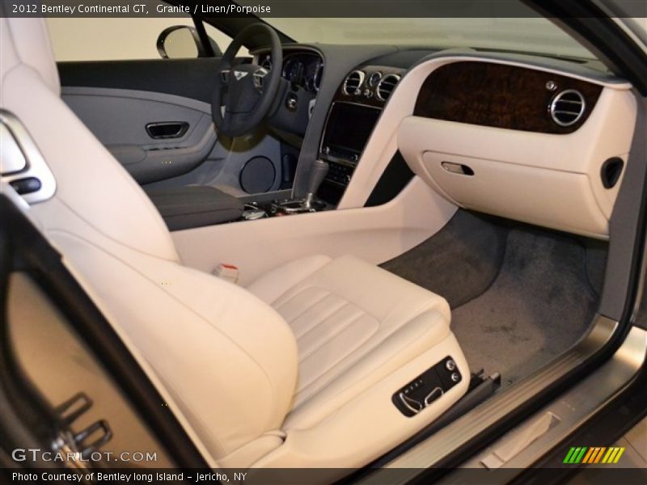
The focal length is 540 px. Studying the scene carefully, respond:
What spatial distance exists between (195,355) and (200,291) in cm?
9

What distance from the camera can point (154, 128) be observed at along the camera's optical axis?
2289mm

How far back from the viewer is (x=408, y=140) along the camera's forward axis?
173cm

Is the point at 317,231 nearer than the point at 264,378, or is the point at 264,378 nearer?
the point at 264,378

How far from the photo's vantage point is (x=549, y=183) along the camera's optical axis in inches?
55.3

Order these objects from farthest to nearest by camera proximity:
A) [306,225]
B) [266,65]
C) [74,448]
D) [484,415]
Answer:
[266,65]
[306,225]
[484,415]
[74,448]

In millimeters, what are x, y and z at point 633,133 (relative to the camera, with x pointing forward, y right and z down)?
(1256, 728, -255)

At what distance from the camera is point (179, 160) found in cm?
231

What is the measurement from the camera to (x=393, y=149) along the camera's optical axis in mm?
1799

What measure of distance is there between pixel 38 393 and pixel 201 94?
78.7 inches

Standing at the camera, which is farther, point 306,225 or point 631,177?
point 306,225

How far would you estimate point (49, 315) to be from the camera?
548mm

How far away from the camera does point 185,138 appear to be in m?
2.36

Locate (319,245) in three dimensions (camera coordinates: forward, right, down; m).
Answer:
(1.68, -0.01, 0.01)

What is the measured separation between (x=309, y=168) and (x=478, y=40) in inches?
50.9

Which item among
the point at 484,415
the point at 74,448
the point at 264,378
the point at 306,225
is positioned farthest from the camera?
the point at 306,225

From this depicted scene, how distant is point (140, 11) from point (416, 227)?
5.12 ft

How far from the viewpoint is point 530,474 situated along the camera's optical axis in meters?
1.06

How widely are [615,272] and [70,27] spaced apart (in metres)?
2.19

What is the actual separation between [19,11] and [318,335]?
810 mm

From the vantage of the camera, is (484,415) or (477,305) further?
(477,305)

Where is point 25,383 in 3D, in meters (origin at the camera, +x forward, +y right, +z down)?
(0.56, -0.31, 0.15)

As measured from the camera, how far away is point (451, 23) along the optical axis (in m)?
2.88
